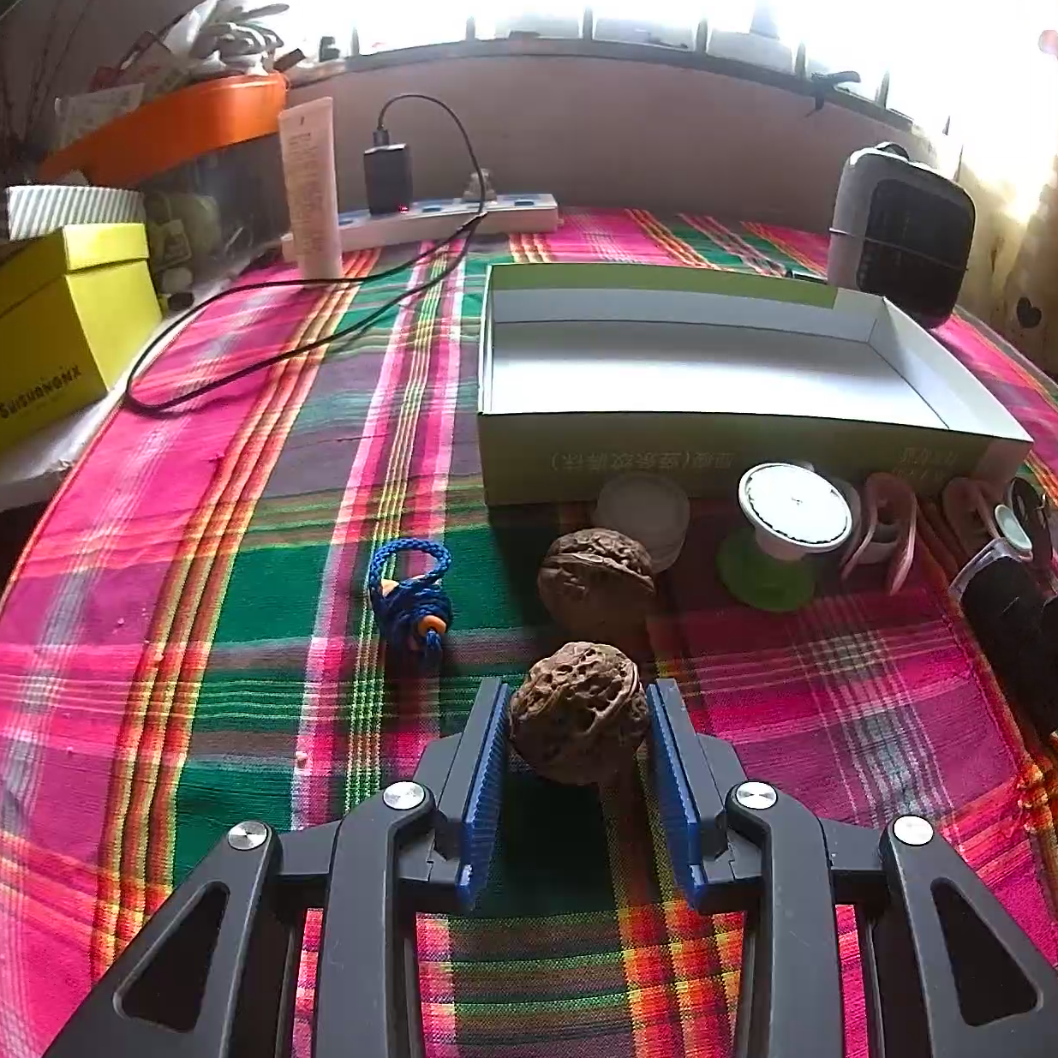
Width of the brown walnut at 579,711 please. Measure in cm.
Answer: Roughly 2.8 cm.
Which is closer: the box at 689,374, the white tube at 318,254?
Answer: The box.
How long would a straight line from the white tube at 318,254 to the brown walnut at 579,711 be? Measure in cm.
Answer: Roughly 36.9 cm.
